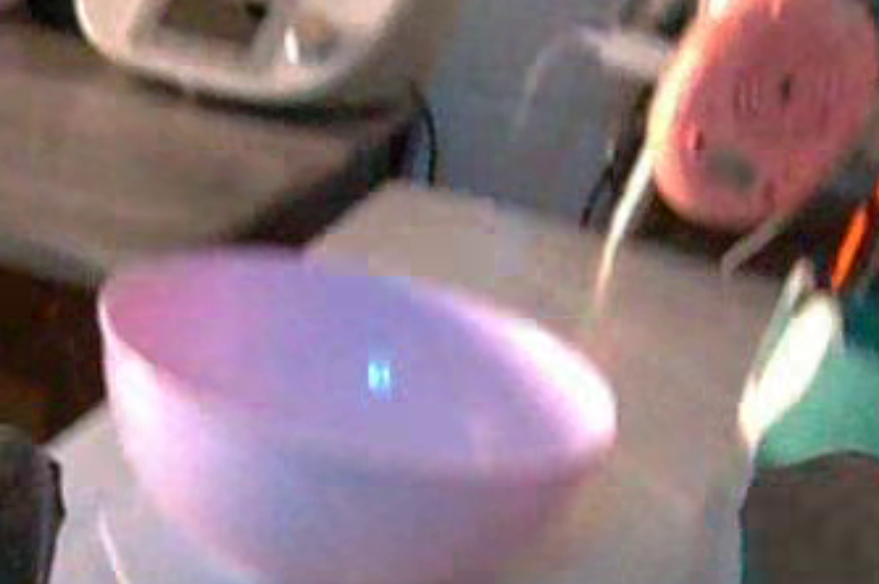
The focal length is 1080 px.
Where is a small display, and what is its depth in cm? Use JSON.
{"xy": [206, 11], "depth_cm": 86.8}
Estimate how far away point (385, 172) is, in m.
1.008
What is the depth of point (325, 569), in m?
0.272
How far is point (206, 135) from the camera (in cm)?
77.4
